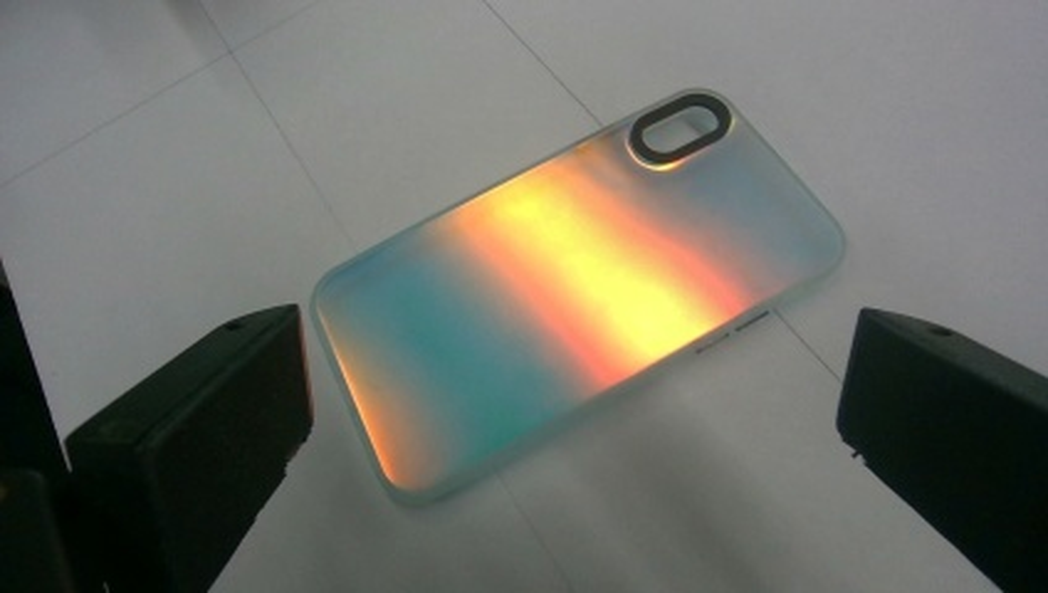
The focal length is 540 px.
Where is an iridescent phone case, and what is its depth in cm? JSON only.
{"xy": [582, 285], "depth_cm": 15.6}
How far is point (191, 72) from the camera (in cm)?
21.0
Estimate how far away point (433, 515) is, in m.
0.149
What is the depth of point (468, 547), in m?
0.145
